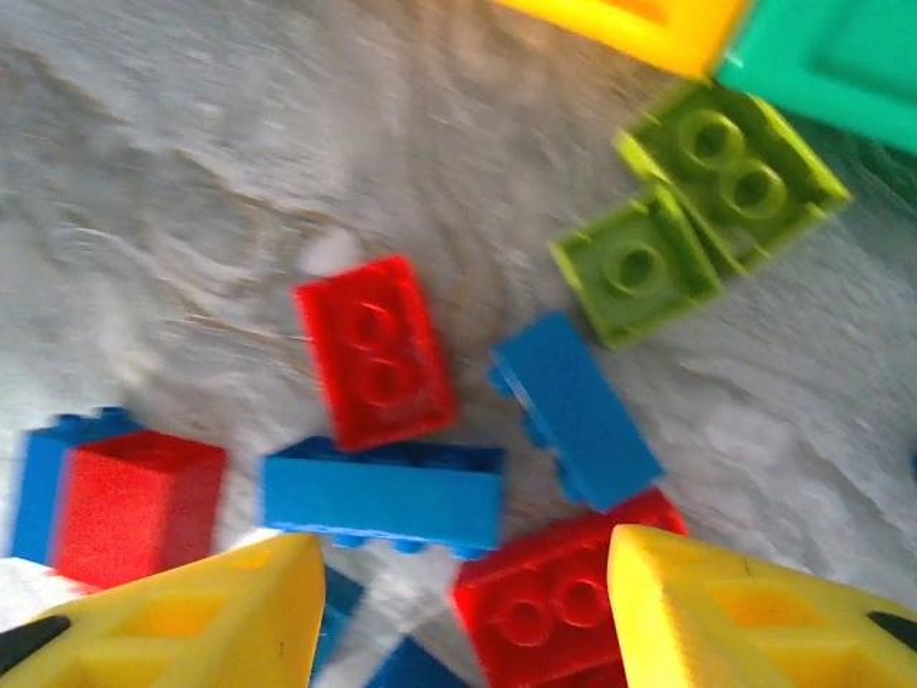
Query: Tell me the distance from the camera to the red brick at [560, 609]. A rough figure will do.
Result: 0.15m
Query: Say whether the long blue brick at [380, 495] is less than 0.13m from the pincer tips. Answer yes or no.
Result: yes
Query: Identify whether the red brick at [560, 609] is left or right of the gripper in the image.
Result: right
